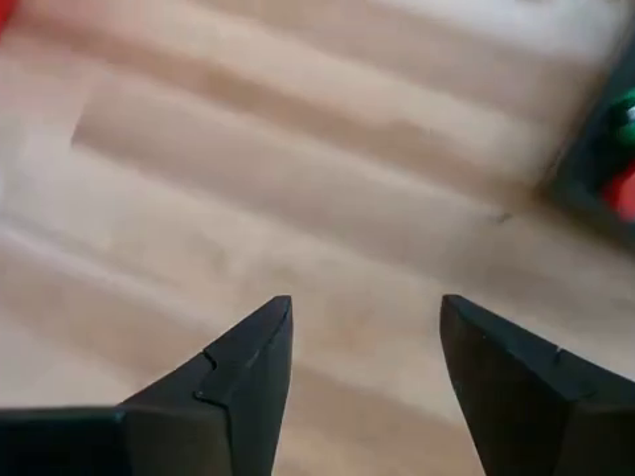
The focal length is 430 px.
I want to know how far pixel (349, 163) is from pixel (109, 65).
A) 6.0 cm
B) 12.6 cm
B)
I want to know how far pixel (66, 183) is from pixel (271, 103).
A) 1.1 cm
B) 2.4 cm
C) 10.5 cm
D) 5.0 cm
C)
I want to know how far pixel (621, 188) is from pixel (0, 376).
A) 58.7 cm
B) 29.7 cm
B)
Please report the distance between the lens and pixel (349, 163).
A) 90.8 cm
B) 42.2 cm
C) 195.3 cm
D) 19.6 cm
D)
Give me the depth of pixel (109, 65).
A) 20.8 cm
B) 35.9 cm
A)
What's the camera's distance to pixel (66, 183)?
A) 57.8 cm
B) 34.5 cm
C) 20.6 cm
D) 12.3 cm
C)
